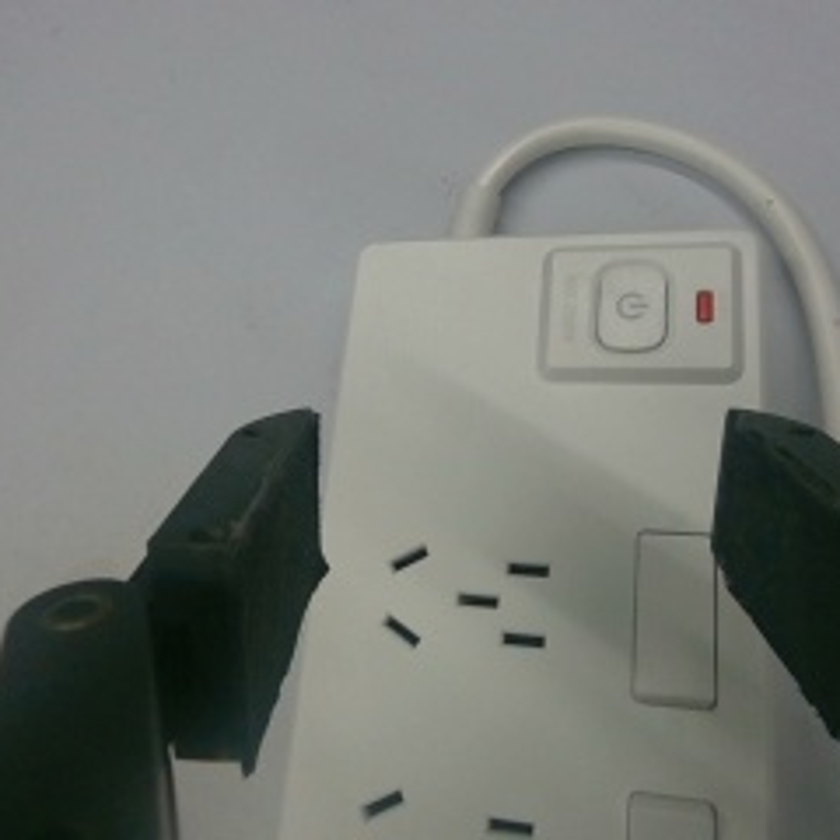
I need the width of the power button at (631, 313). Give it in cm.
1.3 cm

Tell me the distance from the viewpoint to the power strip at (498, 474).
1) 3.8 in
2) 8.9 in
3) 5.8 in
3)

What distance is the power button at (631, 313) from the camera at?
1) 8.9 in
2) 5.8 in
2)

